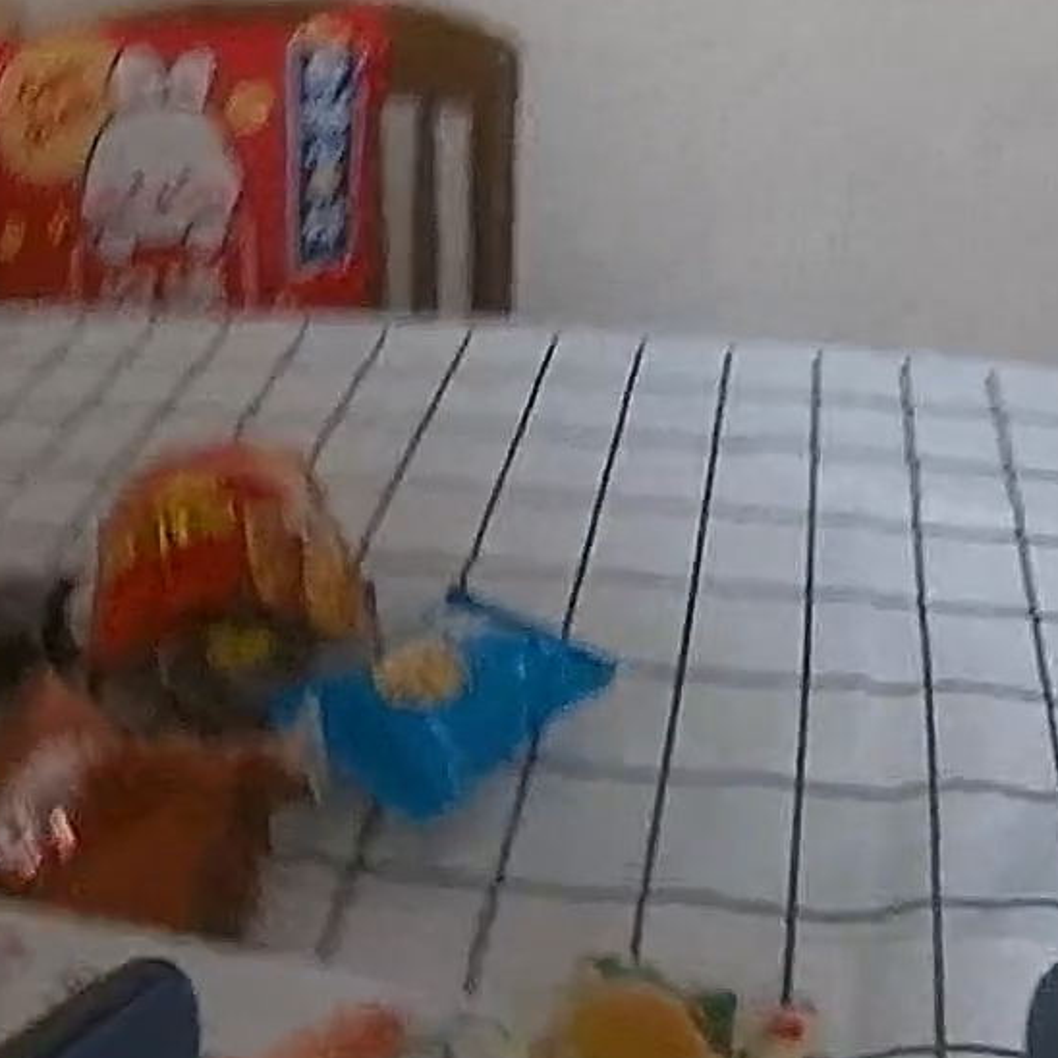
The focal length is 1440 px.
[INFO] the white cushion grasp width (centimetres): Not found.
